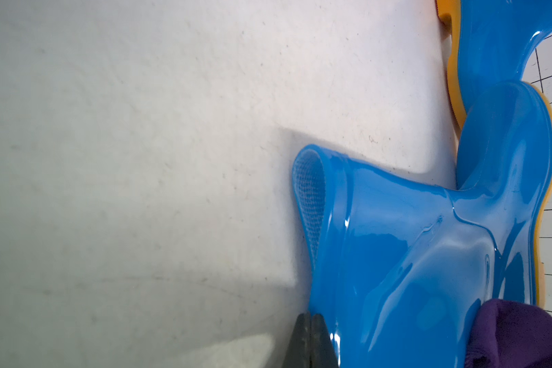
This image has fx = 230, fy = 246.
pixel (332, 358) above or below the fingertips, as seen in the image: Below.
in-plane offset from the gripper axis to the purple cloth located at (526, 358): Right by 6.0 inches / down by 2.9 inches.
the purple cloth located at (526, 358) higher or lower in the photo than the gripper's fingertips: Lower.
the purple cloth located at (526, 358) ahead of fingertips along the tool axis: 1.1 inches.
